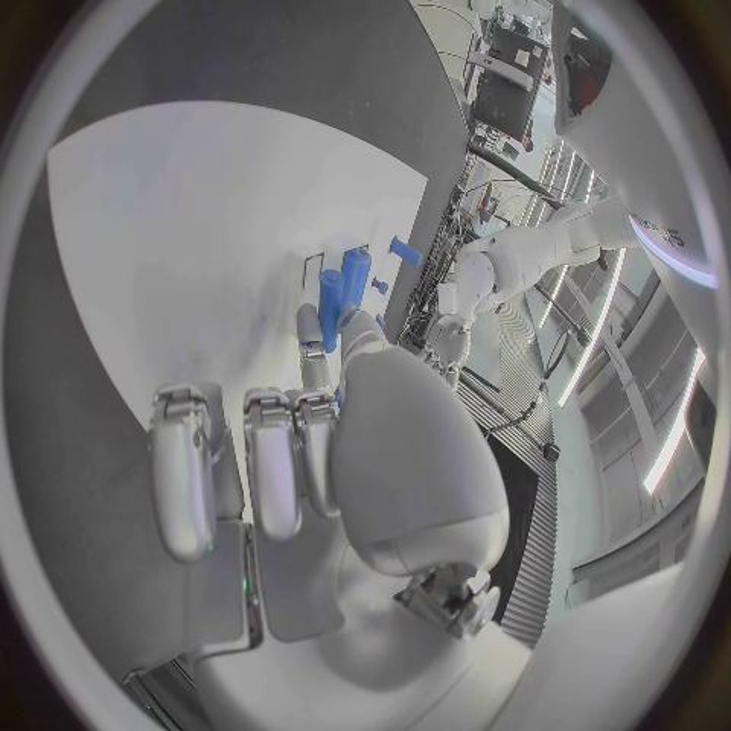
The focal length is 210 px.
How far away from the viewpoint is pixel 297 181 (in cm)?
10.0

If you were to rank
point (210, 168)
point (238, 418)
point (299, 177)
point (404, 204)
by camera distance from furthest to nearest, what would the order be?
point (404, 204), point (238, 418), point (299, 177), point (210, 168)

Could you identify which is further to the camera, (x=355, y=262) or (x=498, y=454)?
(x=498, y=454)

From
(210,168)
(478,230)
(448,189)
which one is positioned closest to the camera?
(210,168)

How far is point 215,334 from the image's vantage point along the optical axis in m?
0.100

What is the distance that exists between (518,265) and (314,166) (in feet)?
1.336

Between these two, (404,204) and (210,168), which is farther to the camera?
(404,204)

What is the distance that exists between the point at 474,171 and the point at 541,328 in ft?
10.503

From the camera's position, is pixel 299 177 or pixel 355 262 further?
pixel 355 262

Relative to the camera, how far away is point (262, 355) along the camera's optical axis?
5.75 inches

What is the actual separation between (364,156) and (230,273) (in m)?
0.129

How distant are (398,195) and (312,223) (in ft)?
0.494

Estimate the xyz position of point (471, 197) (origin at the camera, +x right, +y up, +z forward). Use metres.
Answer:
(0.528, 0.629, 0.756)

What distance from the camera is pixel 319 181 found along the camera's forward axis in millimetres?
113

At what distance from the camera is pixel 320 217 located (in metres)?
0.131

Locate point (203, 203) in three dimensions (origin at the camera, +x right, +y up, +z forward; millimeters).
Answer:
(-66, 55, 62)

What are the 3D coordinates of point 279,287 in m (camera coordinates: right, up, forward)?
(-0.053, 0.042, 0.130)

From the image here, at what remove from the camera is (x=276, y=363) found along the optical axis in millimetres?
166

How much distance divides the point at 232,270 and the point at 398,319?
0.622 metres

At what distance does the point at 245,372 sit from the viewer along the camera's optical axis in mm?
136

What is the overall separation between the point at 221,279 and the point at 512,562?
166.5 cm

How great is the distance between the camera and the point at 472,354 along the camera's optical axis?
803mm

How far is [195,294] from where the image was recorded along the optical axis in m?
0.079
